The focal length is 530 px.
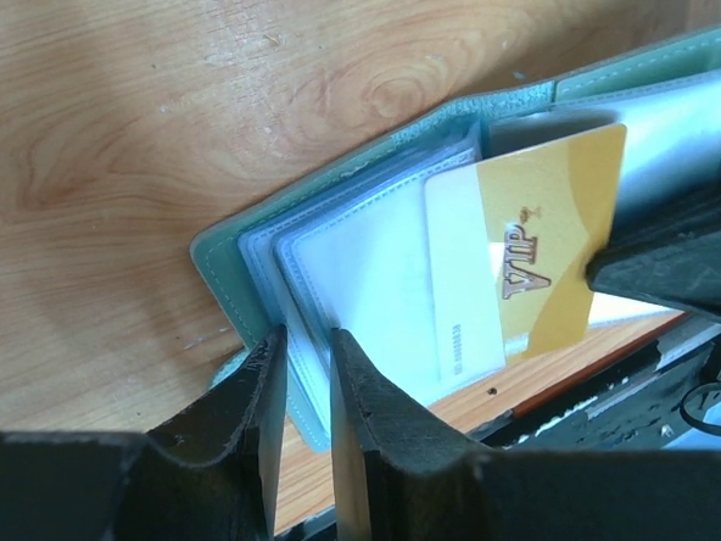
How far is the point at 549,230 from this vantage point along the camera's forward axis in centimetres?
15.5

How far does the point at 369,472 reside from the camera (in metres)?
0.061

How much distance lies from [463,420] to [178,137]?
0.593ft

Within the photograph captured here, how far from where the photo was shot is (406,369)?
170 mm

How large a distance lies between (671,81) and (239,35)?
10.8cm

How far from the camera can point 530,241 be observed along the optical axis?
157 mm

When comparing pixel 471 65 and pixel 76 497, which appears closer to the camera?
pixel 76 497

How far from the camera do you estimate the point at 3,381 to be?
11.8cm

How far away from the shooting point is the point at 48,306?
0.114 metres

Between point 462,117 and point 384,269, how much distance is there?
4.5 cm

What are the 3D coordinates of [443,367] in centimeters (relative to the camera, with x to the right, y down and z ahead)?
(2.7, 3.2, 17.7)

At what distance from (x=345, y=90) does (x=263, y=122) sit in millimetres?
21

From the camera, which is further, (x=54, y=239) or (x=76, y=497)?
(x=54, y=239)

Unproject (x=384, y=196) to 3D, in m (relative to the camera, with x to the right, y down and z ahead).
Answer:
(0.006, -0.018, 0.132)

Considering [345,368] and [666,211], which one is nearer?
[345,368]

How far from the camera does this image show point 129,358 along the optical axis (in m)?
0.133

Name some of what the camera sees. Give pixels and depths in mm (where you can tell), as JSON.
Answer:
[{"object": "clear sleeves", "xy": [358, 260]}, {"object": "card holder", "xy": [230, 267], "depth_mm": 130}, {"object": "gold card", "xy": [552, 241], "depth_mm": 158}]

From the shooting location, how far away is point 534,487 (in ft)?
0.106
